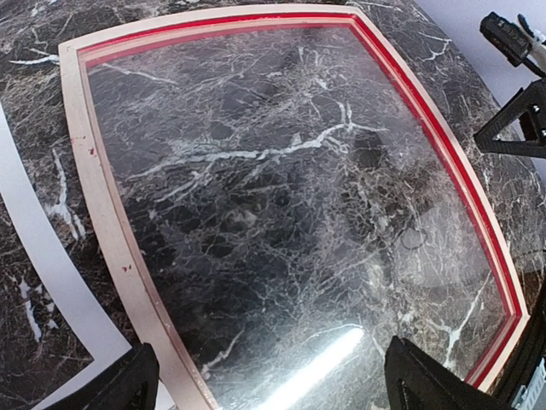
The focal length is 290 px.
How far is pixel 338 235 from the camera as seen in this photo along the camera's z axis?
0.684ft

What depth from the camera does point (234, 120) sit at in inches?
8.41

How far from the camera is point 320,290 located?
0.627ft

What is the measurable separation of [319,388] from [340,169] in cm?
16.4

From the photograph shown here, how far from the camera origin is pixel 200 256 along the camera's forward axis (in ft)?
0.578

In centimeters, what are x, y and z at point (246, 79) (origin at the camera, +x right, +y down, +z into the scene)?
(-1.6, -10.6, 23.0)

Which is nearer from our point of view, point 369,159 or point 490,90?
point 369,159

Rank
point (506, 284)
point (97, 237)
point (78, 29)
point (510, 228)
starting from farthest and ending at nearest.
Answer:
point (510, 228)
point (506, 284)
point (78, 29)
point (97, 237)

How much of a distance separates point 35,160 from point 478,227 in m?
0.409

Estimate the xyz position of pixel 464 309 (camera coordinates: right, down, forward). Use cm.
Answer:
(19.1, 9.9, 22.4)

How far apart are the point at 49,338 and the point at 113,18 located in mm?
274

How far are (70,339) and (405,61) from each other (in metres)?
0.440

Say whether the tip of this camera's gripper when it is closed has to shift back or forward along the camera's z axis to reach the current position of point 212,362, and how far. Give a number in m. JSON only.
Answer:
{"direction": "forward", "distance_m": 0.065}

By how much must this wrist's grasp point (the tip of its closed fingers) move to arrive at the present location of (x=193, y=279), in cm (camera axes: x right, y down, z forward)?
(-4.6, -0.9, 7.8)

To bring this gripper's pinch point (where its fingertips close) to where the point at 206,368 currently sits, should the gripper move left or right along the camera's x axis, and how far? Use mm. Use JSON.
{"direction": "left", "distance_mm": 38}

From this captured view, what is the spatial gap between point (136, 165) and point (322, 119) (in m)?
0.154

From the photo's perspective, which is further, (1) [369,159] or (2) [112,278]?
(1) [369,159]

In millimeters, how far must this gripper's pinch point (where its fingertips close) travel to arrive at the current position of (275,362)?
87

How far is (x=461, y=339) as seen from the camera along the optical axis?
0.213m

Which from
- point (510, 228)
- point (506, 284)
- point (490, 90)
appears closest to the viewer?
point (506, 284)

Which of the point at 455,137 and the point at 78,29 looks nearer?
the point at 78,29

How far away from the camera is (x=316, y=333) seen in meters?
0.181

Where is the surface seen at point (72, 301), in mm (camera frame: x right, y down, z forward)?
(-116, 58, 144)

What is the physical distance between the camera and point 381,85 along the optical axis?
28.2 cm

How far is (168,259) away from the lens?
170 mm

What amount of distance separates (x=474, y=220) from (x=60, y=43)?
1.473 feet

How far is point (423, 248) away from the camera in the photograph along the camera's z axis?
22.9 cm
